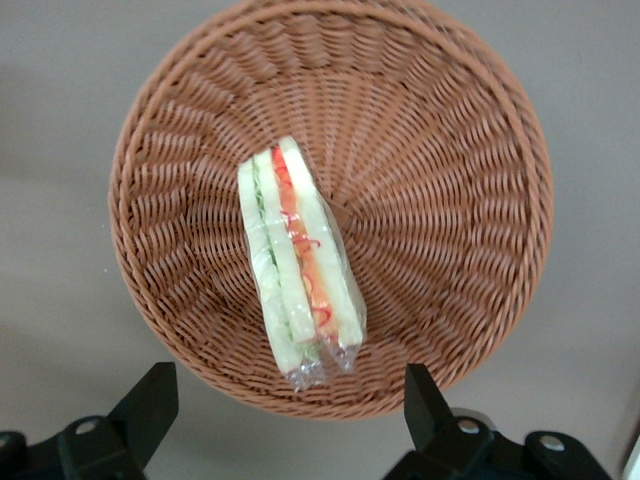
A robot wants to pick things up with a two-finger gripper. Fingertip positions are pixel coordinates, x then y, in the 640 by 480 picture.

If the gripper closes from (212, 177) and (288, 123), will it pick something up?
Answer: No

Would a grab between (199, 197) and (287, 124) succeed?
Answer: No

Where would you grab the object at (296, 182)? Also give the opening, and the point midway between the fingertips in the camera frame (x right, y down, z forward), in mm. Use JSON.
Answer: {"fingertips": [[243, 320], [369, 259]], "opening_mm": 82, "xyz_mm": [-10, 26, 221]}

